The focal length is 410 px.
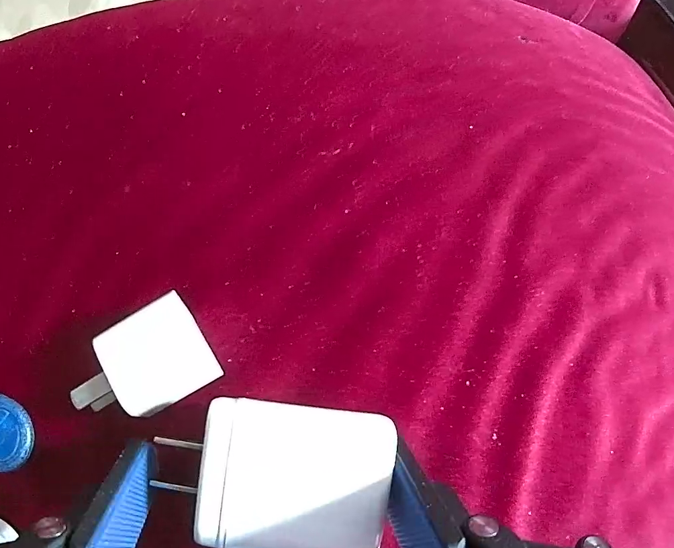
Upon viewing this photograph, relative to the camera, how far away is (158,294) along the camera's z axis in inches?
5.09

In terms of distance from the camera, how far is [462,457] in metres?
0.125

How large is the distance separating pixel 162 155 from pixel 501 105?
172 mm

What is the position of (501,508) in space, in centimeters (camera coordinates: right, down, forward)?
(6.2, 7.9, 12.0)

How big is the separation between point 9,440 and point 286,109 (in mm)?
171

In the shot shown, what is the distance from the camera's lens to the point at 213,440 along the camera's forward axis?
9.2 cm

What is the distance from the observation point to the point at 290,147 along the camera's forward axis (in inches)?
6.39

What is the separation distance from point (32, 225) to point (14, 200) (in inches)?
0.81

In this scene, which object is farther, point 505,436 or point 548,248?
point 548,248

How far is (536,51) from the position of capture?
0.241 meters

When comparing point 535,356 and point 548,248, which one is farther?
point 548,248

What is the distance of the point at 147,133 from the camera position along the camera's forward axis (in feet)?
0.514

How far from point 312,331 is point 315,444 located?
45 millimetres

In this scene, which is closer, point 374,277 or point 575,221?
point 374,277

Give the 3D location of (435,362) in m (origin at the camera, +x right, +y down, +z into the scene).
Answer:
(0.034, 0.029, 0.136)

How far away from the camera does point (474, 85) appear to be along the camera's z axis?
0.202 meters

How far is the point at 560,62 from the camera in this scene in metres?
0.244
